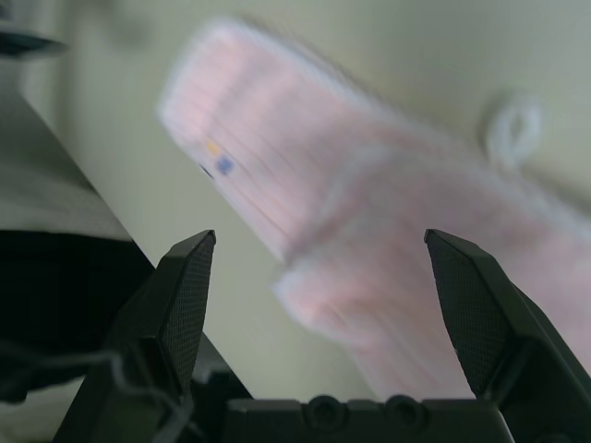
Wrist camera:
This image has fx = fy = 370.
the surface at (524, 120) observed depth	17.0cm.
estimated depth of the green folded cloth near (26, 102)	No green folded cloth visible.
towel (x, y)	(369, 232)
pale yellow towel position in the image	Not visible.
